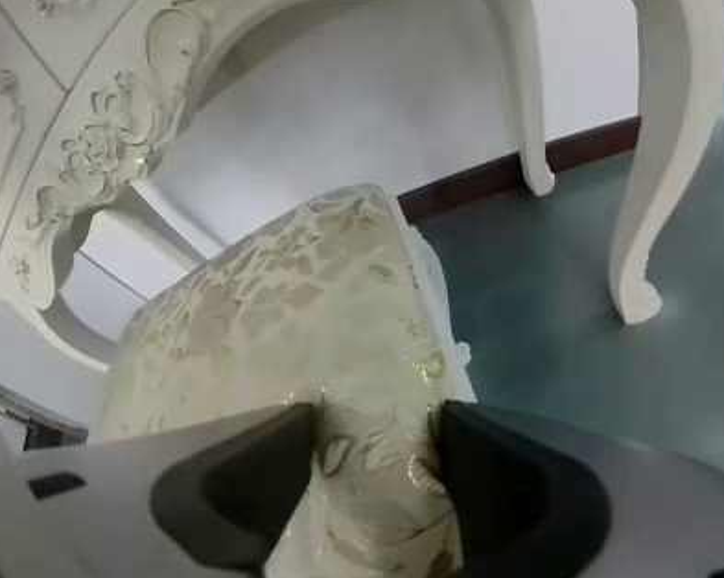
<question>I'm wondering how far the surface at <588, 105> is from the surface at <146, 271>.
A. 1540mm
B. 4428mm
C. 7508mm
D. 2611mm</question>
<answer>A</answer>
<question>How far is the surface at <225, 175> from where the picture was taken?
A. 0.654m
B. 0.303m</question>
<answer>A</answer>
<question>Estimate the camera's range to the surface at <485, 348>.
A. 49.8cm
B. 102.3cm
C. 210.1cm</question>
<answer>A</answer>
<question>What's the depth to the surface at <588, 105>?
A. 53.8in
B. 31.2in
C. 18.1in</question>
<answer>C</answer>
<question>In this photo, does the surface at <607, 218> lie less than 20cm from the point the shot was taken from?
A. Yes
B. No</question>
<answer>B</answer>
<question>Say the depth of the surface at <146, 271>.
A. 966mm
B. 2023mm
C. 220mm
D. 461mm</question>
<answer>A</answer>
